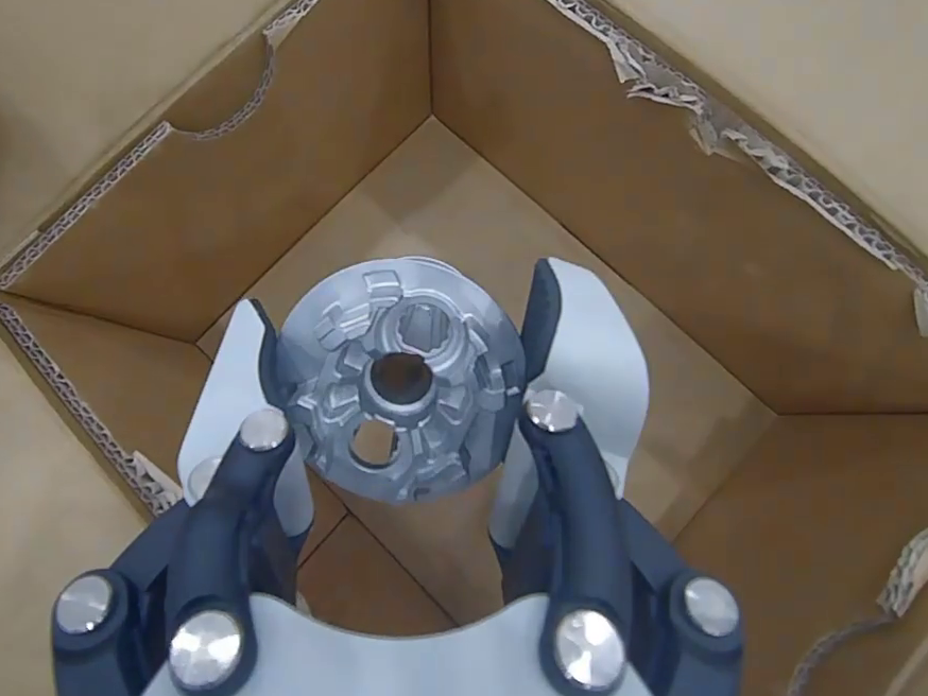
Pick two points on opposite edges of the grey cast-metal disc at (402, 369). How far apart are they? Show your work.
Physical span ≈ 5.3 cm
Edge pixels: (378, 260), (430, 497)
Span in the image = √((430 − 378)² + (497 − 260)²) = 243 px
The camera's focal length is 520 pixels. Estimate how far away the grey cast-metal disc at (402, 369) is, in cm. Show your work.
Depth = focal length × physical span ÷ span in the image = 520 × 5.3 ÷ 243 = 11.3 cm
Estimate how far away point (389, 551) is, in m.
0.294
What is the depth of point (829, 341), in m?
0.216
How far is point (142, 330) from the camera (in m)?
0.268
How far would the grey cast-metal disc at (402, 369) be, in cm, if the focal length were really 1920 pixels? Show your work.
Depth = focal length × physical span ÷ span in the image = 1920 × 5.3 ÷ 243 = 41.9 cm
